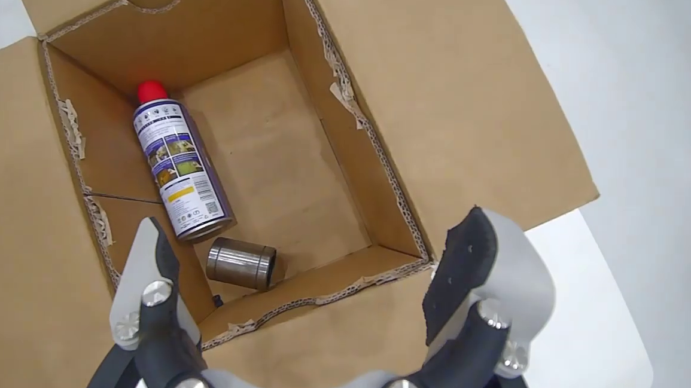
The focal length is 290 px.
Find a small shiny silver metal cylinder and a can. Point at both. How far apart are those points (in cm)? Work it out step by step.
Small shiny silver metal cylinder: pixel (239, 262), depth ≈ 31.5 cm
Can: pixel (193, 196), depth ≈ 30.6 cm
Difference in the image plane ≈ 8.6 cm
Depth difference = 31.5 − 30.6 = 0.9 cm
Straight-line distance = √(difference in the image plane² + depth difference²) = √(8.6² + 0.9²) = 8.6 cm
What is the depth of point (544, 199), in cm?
19.2
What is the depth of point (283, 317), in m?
0.215
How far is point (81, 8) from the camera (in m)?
0.220
